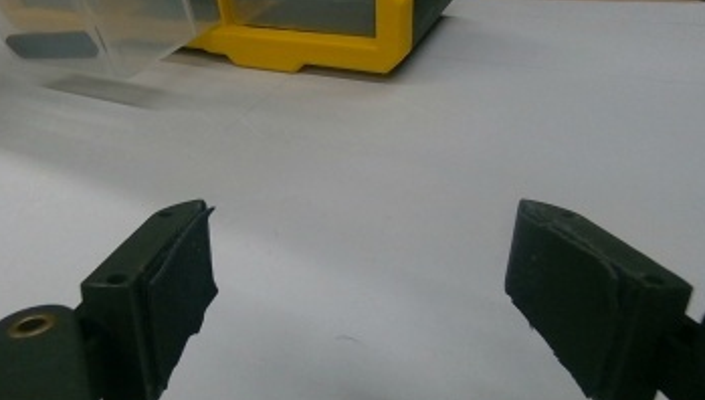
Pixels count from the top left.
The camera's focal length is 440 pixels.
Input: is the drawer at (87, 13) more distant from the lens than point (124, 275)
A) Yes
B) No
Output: A)
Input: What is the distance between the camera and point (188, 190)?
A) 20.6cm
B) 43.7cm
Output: A)
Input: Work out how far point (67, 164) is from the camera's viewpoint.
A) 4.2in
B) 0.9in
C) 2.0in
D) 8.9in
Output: D)
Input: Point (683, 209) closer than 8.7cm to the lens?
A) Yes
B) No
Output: B)
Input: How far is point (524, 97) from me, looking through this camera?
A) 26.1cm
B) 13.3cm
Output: A)
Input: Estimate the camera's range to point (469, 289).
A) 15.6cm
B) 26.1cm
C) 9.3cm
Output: A)
